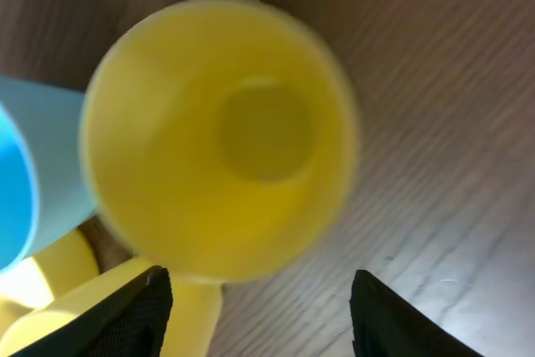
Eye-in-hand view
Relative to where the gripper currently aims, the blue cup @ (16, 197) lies 4.2 in left and 0.1 in up.
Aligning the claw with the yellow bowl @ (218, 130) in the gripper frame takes 0.8 in left and 1.0 in up.
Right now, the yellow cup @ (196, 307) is 2.7 in from the gripper tips.
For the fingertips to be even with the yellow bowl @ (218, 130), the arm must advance 3.4 in.
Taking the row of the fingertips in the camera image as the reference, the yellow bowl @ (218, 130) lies above it.
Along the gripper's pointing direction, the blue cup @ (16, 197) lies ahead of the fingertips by 2.1 in.
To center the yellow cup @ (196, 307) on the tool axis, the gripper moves 1.1 in left and 1.9 in down.
